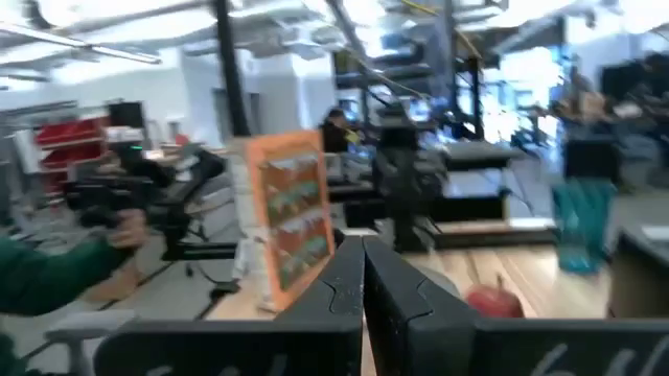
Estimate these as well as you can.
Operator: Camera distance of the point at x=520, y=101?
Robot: 5065 mm
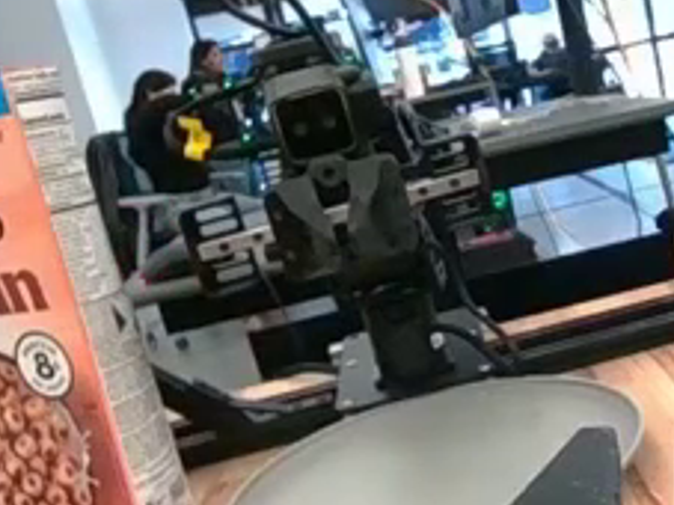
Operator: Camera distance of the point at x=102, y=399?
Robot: 618 mm
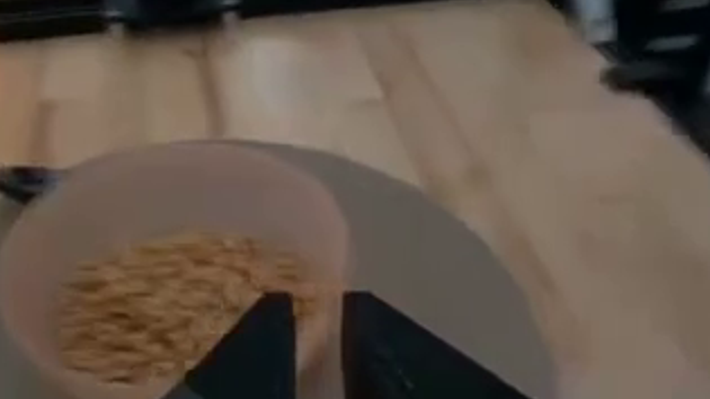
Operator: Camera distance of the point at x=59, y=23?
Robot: 697 mm
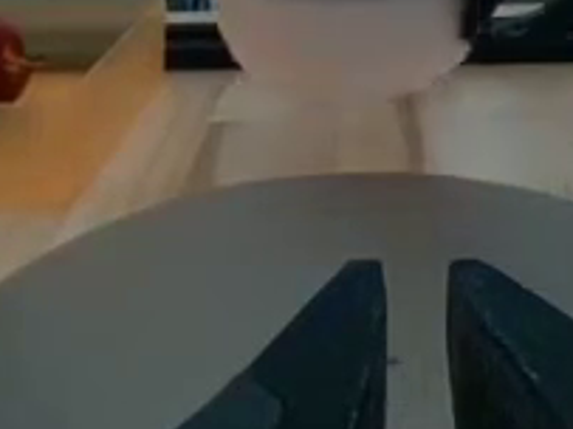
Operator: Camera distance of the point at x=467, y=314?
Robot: 92 mm
